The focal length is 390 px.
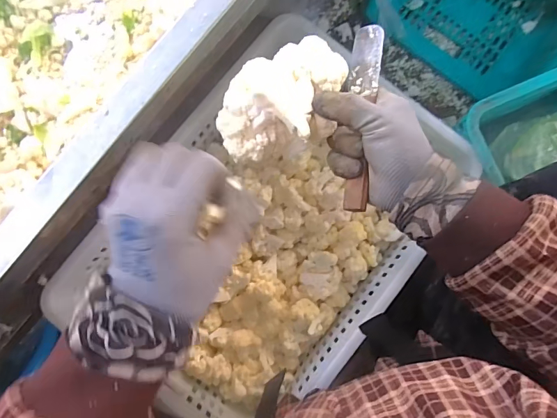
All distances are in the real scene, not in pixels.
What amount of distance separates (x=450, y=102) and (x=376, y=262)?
48.2cm

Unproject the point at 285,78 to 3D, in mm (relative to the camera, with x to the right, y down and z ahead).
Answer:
(5, -104, 314)

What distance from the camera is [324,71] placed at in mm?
320

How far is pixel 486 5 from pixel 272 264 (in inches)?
30.59

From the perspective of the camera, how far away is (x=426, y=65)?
870 millimetres

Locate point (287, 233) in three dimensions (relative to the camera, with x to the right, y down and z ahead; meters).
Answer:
(0.014, 0.037, 0.593)

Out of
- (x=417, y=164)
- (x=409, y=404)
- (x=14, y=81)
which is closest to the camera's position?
(x=409, y=404)

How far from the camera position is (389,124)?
0.988 feet

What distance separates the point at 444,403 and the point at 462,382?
0.03 meters

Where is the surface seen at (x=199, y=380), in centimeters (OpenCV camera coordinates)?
(-12.1, 26.3, 60.3)

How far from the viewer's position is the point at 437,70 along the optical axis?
2.867 feet

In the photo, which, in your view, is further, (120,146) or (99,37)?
(99,37)

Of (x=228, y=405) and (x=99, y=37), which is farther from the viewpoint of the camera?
(x=228, y=405)

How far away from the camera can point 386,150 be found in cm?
29.9

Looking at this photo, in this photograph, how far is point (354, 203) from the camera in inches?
13.10

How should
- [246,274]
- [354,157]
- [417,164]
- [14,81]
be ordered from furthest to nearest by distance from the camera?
[246,274]
[14,81]
[354,157]
[417,164]

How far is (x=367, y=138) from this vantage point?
30.8 centimetres

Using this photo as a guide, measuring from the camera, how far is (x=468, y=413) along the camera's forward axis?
22.4cm

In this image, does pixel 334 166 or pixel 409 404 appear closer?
pixel 409 404

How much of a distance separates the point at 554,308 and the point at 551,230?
0.185 ft

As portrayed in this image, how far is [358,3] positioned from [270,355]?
749 millimetres

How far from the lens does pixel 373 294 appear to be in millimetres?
558

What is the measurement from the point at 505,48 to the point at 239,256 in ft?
2.57
